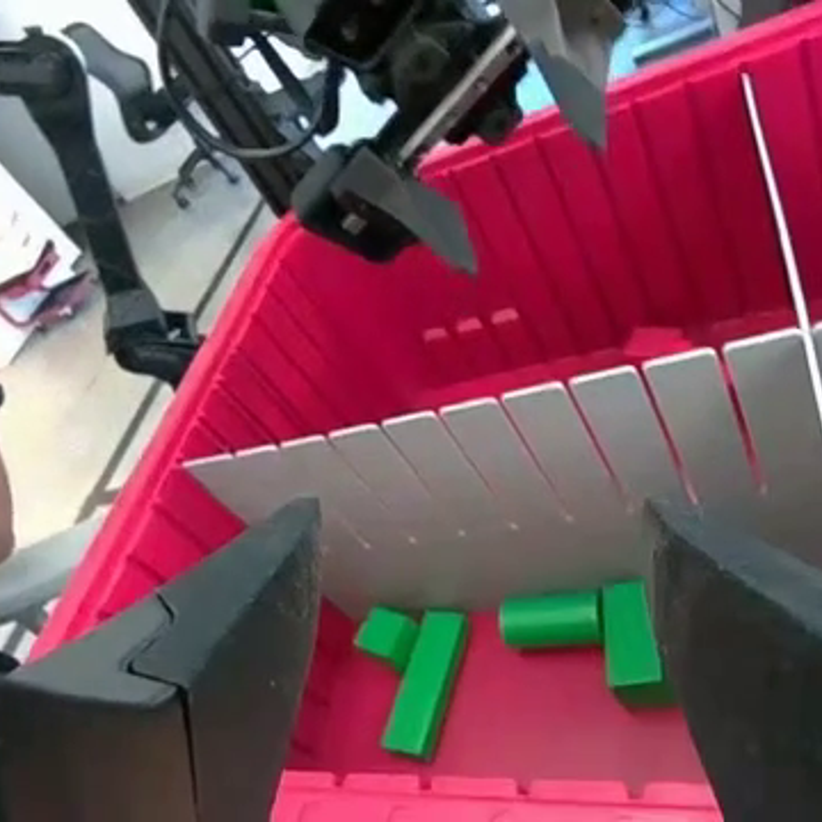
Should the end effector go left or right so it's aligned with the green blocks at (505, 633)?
For alignment with the green blocks at (505, 633), the direction of travel is right.
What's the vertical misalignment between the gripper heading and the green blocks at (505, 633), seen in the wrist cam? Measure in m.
In the wrist view, the vertical jog that puts the tool tip in line with the green blocks at (505, 633) is 0.211 m down.
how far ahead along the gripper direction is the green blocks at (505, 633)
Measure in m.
Counting only the direction the gripper points, the green blocks at (505, 633) is ahead of the jaw tips by 0.254 m.
